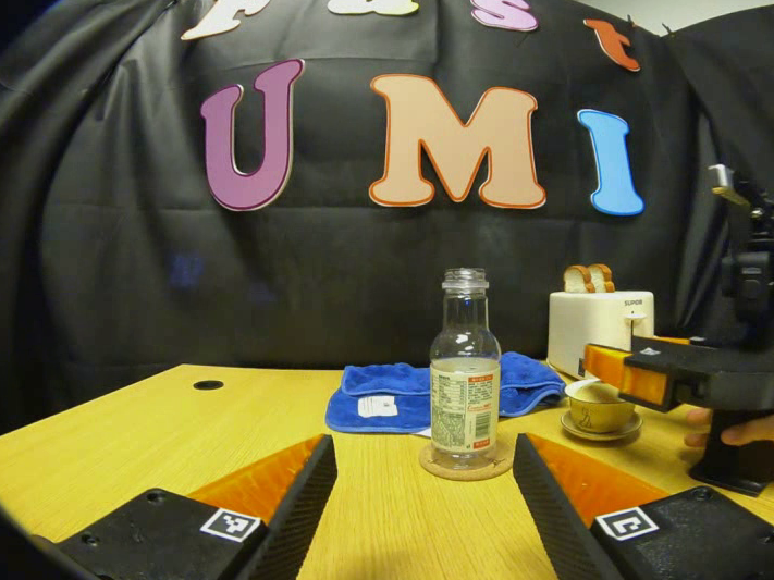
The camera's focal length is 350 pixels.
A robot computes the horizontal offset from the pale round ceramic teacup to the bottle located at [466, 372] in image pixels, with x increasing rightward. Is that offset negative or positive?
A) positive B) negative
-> B) negative
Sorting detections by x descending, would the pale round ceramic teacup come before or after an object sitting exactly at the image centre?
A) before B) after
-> A) before
